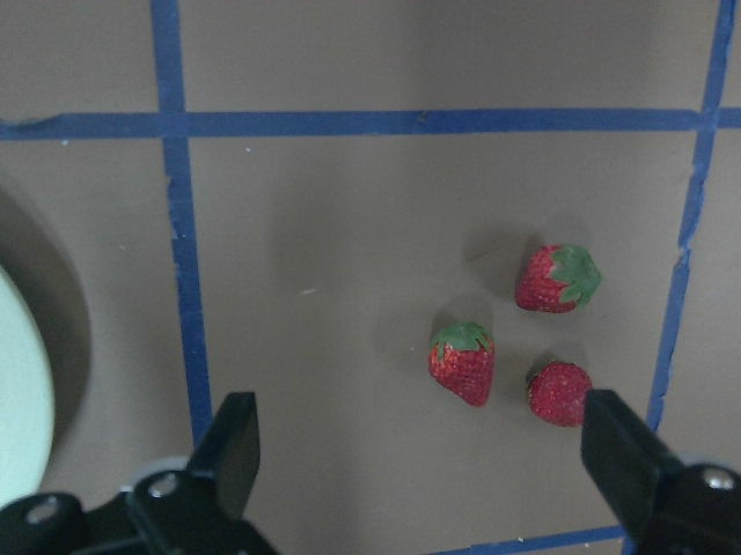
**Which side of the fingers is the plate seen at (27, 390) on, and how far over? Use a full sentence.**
Lining my fingers up with the plate seen at (27, 390) takes a sideways move of 15.2 centimeters left.

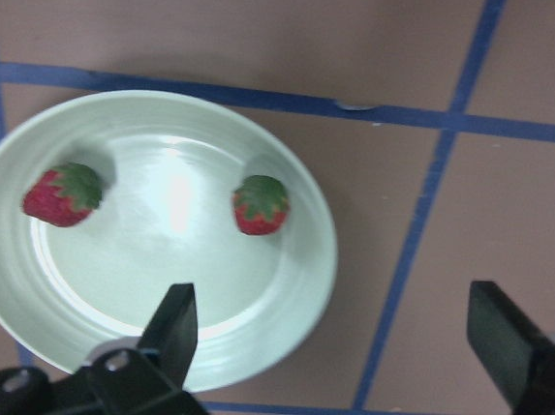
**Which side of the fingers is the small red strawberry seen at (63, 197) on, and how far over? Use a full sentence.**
Lining my fingers up with the small red strawberry seen at (63, 197) takes a sideways move of 12.5 centimeters left.

